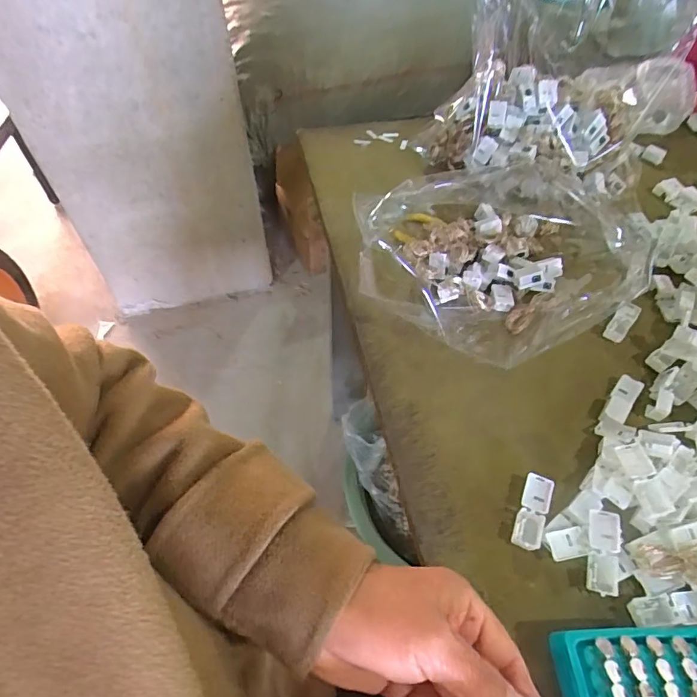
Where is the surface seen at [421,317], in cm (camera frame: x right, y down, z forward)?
(7.1, -3.1, 45.5)

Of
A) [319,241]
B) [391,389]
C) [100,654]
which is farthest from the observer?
[319,241]

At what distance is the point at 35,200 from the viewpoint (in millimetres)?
1510

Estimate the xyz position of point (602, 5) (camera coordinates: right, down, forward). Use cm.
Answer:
(24.8, -33.5, 45.7)

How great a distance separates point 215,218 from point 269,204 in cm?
36.8

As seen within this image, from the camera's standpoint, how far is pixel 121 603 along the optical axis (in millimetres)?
163

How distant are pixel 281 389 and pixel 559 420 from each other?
35.70 inches

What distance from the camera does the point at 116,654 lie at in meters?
0.160

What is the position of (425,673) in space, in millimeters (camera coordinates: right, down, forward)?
(36, 151, 217)

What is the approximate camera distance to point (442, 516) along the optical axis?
0.357 metres

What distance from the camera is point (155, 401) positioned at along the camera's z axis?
0.292 m

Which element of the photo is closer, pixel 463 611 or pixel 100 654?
pixel 100 654

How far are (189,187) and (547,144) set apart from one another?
0.792 metres

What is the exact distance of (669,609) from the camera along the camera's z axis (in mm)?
313

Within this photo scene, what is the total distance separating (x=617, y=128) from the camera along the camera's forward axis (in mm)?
513

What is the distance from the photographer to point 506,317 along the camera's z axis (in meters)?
0.460

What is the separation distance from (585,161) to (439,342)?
264 millimetres

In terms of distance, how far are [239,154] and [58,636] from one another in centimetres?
102.8

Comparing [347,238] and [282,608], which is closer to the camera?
[282,608]

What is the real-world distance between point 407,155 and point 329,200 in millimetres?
152

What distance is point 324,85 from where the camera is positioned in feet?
4.181

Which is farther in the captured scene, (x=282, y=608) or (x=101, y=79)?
(x=101, y=79)

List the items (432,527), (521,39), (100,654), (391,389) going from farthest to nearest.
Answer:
(521,39) → (391,389) → (432,527) → (100,654)
